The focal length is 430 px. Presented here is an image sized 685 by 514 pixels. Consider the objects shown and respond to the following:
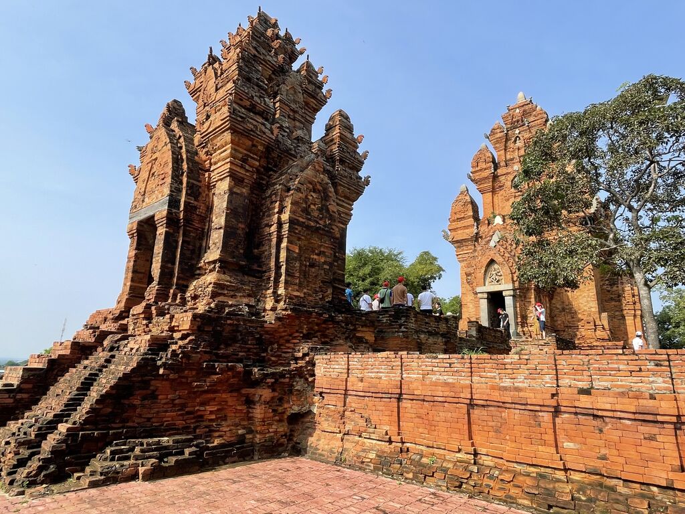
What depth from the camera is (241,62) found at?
372 inches

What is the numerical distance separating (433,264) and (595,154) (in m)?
22.0

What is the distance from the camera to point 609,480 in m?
4.41

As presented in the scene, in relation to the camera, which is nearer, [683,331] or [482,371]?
[482,371]

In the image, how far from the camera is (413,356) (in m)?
6.21

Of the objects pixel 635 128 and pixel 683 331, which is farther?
pixel 683 331

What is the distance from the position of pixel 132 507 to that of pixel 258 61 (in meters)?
9.86

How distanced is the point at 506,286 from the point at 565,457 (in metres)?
12.1

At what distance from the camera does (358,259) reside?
1242 inches

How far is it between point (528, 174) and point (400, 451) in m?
9.82

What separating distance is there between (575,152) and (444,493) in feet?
33.0

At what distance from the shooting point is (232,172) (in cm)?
877

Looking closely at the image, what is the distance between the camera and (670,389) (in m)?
4.18

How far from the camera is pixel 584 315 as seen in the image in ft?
53.0

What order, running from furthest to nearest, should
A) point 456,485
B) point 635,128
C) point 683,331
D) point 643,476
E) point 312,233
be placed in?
point 683,331 > point 635,128 > point 312,233 > point 456,485 > point 643,476

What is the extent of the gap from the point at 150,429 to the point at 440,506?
3.92 m

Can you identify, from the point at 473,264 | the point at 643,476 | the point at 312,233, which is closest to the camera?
the point at 643,476

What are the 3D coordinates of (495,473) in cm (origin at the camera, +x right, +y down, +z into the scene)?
(181, 257, 510)

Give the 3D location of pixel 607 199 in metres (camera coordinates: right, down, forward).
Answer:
(7.55, -1.63, 12.27)

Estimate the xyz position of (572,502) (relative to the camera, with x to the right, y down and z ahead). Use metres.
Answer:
(2.41, 2.57, 4.51)

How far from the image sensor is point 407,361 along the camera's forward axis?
6250mm

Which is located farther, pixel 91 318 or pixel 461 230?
pixel 461 230

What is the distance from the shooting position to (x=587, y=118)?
11391mm
